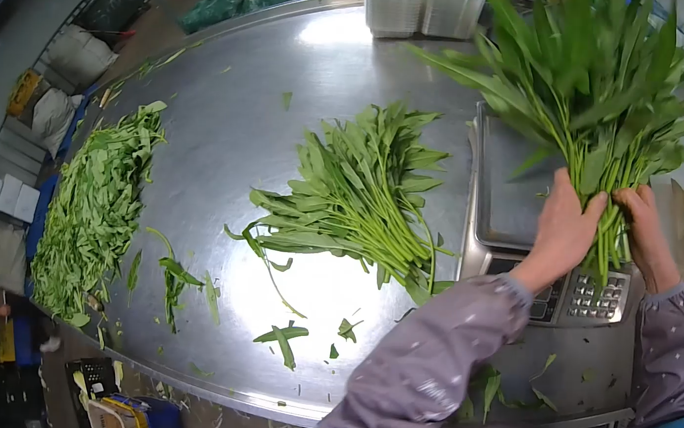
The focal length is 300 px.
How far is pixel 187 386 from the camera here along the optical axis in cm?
47.7

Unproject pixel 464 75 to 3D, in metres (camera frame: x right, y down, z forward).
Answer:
(0.146, -0.180, 0.330)

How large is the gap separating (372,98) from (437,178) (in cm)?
25.0

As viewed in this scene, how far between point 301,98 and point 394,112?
249 millimetres

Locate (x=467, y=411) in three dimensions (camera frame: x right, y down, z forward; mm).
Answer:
(199, 321, 385)

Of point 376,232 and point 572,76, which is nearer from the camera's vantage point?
point 572,76

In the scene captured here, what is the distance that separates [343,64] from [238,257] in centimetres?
51.7

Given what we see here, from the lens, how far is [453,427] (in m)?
0.386

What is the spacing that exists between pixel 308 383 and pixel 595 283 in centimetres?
51.5

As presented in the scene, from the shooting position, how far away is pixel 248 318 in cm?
52.8

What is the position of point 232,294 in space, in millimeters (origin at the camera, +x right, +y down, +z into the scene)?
(-220, 151, 554)

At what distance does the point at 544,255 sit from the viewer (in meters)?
0.231

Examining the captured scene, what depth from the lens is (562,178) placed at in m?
0.260

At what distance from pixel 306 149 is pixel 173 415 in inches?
63.02

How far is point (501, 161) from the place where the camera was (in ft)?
1.335

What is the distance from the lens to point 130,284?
63.5 centimetres

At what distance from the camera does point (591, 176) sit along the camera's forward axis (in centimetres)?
21.9

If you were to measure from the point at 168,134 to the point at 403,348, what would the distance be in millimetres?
862

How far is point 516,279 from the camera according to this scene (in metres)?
0.231
